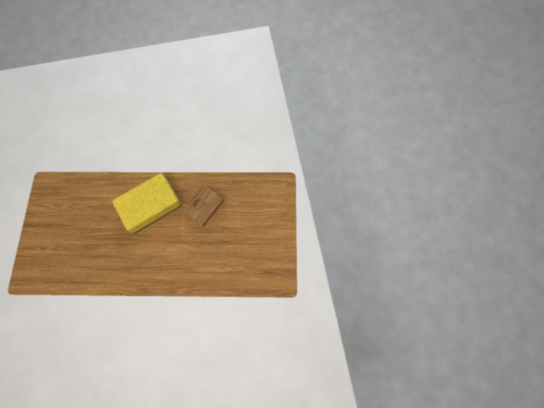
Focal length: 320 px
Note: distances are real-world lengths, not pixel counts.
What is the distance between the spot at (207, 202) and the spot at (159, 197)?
9.7 cm
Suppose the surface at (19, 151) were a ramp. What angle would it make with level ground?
0°
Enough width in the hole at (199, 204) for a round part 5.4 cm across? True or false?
false
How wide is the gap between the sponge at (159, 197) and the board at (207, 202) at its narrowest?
1.5 cm
